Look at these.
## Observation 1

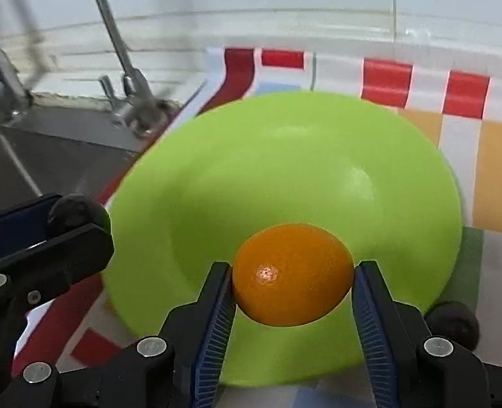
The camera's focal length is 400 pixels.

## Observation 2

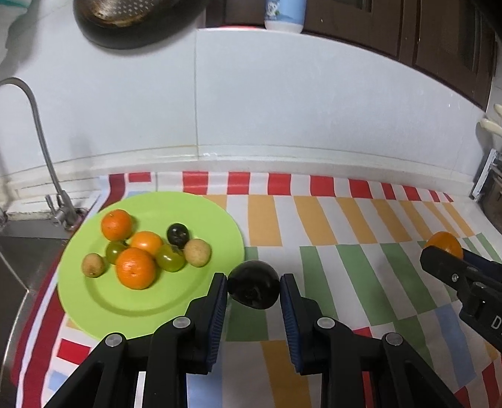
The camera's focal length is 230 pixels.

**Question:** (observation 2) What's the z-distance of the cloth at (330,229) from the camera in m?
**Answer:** ~0.294 metres

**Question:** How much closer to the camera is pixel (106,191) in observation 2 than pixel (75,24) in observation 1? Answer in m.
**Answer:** 0.110 metres

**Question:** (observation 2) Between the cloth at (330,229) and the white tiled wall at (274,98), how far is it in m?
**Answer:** ~0.205 metres

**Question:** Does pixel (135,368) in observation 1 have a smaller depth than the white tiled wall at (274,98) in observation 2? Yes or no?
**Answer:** Yes

